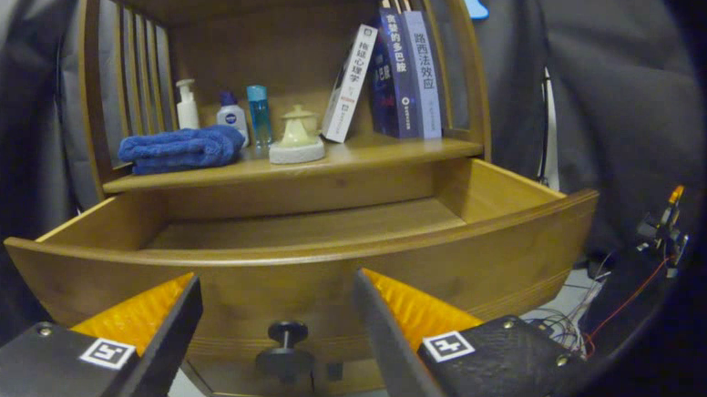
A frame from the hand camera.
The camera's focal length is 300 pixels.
* **range to the spot at (272, 44):** 0.579 m
* **viewer distance to the small white bottle at (232, 117):** 0.551 m
* **estimated depth of the white pump bottle at (187, 105):** 0.513 m
* **estimated depth of the countertop at (380, 154):** 0.391 m
